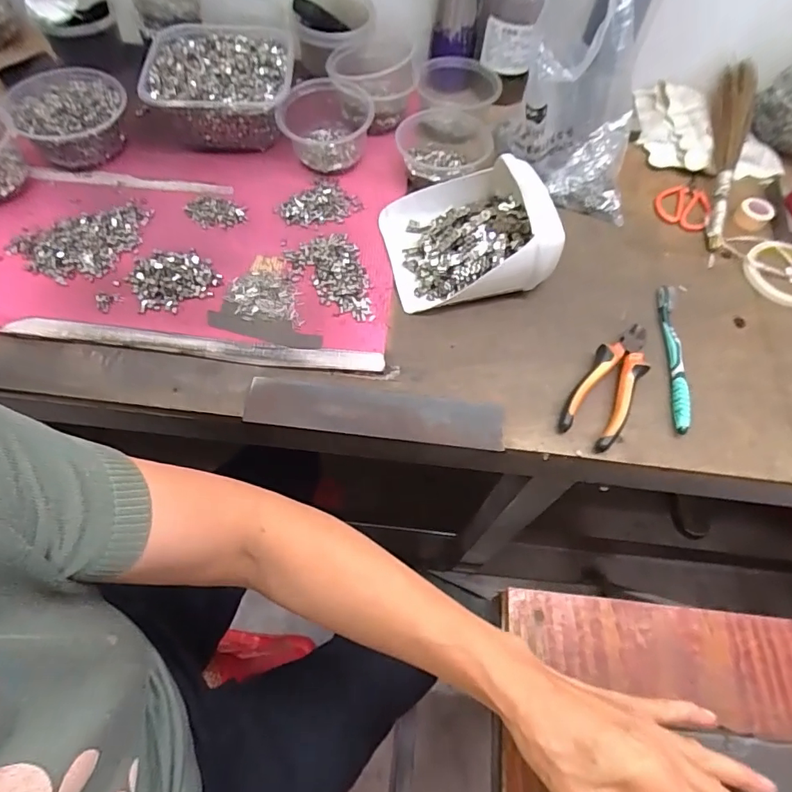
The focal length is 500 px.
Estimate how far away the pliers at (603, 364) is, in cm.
50.5
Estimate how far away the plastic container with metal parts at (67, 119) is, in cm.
60.1
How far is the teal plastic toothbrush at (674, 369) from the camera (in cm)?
52.9
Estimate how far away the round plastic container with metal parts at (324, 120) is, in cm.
61.5
